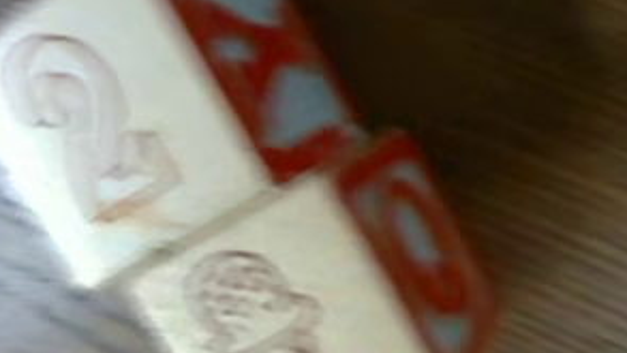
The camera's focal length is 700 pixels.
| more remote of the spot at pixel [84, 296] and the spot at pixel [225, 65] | The spot at pixel [84, 296]. |
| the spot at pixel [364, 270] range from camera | 3 inches. |
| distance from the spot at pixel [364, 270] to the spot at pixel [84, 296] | 3 inches. |
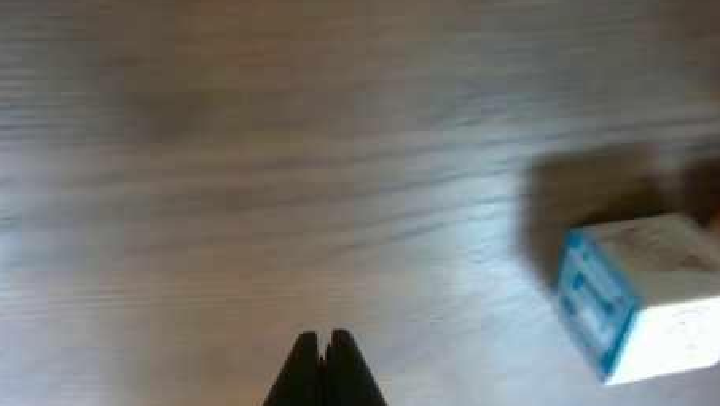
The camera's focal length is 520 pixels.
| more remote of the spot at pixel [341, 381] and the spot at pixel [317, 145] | The spot at pixel [317, 145]. |
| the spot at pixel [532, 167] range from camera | 5 inches. |
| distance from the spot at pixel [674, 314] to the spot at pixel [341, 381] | 4 inches. |
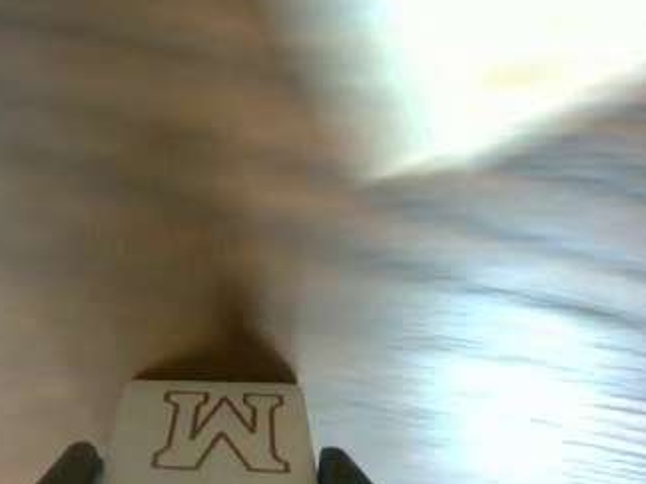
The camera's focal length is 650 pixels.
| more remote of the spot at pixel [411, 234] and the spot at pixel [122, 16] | The spot at pixel [411, 234]. |
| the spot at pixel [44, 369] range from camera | 4 inches. |
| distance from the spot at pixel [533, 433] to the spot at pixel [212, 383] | 2 inches. |
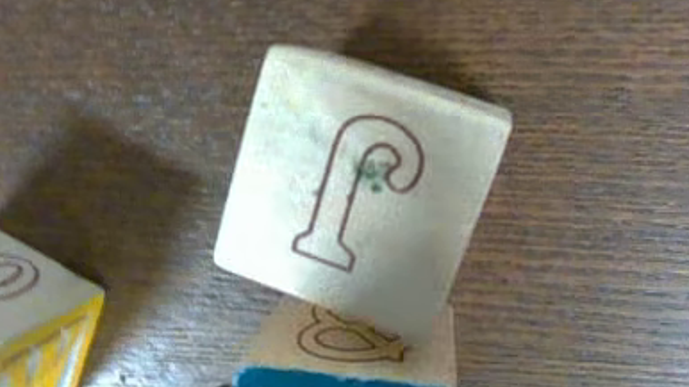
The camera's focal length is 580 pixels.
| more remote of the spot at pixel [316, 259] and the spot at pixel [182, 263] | The spot at pixel [182, 263]. |
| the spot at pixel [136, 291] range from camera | 5 inches. |
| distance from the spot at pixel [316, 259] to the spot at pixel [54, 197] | 3 inches. |
